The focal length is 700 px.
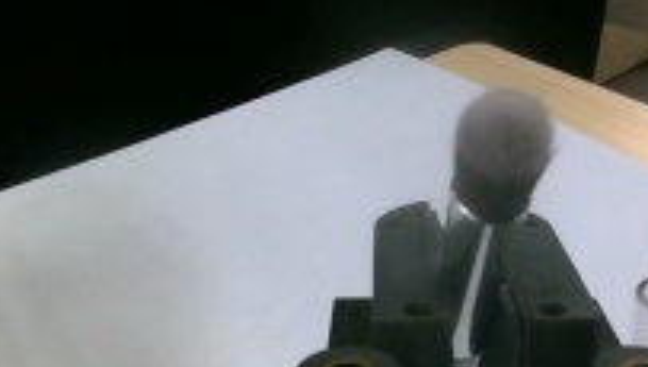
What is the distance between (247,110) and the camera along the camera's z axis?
1.973ft

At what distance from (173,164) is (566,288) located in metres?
0.484

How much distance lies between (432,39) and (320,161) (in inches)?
26.33

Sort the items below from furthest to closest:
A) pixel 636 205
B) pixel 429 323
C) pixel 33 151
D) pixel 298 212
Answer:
pixel 33 151, pixel 298 212, pixel 636 205, pixel 429 323

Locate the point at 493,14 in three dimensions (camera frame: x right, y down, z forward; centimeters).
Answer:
(28.9, -28.6, 116.8)

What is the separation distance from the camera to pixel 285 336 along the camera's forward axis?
357 mm

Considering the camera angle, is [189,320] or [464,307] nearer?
[464,307]

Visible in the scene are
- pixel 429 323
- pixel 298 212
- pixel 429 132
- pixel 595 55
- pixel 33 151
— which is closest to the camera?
pixel 429 323

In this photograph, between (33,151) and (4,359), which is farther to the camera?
(33,151)

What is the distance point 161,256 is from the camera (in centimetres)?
43.9

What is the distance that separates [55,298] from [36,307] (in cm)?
1.1

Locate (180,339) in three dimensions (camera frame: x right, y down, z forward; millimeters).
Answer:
(-74, 82, 369)

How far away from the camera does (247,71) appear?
0.952 meters

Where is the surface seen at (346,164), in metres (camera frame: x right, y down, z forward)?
(0.017, -0.013, 0.495)

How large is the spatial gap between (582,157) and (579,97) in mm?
137

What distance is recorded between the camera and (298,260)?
16.12 inches

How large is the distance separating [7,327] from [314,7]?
0.674 metres

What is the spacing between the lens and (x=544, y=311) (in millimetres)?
75

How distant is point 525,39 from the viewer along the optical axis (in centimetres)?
123.8

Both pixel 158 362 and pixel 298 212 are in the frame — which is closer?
pixel 158 362

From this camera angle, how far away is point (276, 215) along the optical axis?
455mm

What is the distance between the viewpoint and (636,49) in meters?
1.927

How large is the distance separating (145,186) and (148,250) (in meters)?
0.085
